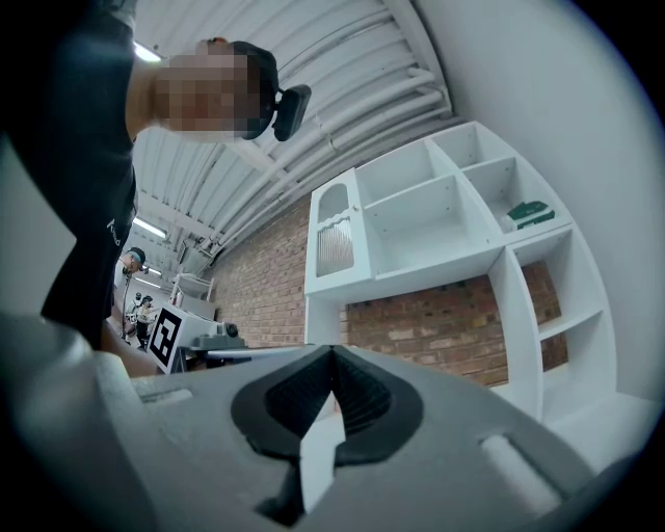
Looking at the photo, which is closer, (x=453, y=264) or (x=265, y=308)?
(x=453, y=264)

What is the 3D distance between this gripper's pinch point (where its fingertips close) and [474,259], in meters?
0.52

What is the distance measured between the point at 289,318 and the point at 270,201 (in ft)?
4.72

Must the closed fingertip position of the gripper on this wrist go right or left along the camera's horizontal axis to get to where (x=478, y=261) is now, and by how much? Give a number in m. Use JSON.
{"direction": "right", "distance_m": 0.464}

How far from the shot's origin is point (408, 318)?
26.77 inches

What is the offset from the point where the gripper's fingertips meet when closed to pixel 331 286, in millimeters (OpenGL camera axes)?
(0, -23, -481)

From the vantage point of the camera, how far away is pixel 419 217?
27.45 inches

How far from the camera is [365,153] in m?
1.33

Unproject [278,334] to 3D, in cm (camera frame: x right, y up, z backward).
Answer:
(-43.0, -53.5, -114.4)

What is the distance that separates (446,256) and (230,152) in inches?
95.11

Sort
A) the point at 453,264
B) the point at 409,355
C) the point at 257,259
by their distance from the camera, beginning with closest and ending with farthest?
the point at 453,264
the point at 409,355
the point at 257,259

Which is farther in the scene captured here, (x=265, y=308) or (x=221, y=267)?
(x=221, y=267)

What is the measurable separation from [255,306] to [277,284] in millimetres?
398

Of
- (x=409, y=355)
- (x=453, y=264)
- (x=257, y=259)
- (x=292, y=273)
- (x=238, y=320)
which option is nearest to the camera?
(x=453, y=264)

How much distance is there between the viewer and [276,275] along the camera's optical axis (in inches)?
56.51

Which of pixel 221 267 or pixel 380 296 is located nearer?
pixel 380 296

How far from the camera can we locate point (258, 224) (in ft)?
7.12

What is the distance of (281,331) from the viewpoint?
1139 mm

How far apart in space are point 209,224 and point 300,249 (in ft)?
8.57

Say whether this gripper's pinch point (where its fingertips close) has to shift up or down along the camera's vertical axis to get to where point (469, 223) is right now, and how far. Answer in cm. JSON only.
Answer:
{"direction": "up", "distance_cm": 22.3}

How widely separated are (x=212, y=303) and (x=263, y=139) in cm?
247.9

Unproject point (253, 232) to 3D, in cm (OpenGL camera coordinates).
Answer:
(-126.0, 52.9, -227.1)

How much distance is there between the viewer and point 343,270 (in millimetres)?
584

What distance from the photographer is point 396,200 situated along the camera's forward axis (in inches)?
23.97

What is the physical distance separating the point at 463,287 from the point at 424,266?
36.0cm

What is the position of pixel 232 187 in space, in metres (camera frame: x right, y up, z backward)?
(-1.503, 1.165, -1.955)

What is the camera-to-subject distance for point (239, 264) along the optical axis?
7.000 ft
